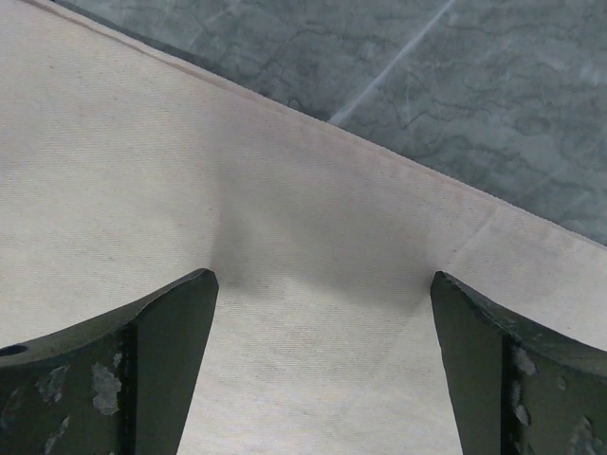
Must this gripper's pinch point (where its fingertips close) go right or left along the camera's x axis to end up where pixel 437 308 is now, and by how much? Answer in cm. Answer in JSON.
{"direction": "right", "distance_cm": 3.9}

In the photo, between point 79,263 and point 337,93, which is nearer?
point 337,93

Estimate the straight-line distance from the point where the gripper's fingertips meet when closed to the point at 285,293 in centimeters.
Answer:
1.7

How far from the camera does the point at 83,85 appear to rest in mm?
140

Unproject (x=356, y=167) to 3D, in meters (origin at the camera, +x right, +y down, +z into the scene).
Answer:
(0.018, -0.020, 0.136)

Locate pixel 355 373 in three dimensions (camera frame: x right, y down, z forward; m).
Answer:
(0.021, 0.060, 0.165)

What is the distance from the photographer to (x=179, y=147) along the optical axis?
0.142m

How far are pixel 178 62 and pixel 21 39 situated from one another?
0.051 metres

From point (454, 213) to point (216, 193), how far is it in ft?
0.272

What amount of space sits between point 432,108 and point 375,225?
0.141ft

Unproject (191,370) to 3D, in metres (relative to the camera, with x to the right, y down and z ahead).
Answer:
(-0.034, 0.044, 0.128)

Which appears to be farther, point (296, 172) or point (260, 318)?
point (260, 318)

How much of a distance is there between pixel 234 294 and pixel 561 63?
135 millimetres

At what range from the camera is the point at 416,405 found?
0.166 metres

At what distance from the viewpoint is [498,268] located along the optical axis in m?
0.141

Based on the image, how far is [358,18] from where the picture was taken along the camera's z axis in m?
0.121

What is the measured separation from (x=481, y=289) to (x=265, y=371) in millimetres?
92

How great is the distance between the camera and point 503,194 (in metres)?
0.133

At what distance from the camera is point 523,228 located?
0.135 metres

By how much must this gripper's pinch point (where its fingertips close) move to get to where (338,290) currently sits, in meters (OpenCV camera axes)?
(0.006, 0.005, 0.004)

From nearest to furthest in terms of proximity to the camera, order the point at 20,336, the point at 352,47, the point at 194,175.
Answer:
the point at 352,47 → the point at 194,175 → the point at 20,336

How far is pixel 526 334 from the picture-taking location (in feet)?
0.276

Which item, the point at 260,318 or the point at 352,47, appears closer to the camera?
the point at 352,47

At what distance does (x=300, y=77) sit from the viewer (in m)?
0.130

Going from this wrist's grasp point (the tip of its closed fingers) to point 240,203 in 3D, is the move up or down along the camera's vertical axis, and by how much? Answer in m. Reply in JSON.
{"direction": "up", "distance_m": 0.027}

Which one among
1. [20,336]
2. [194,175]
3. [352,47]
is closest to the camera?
[352,47]

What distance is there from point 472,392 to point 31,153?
16.1 centimetres
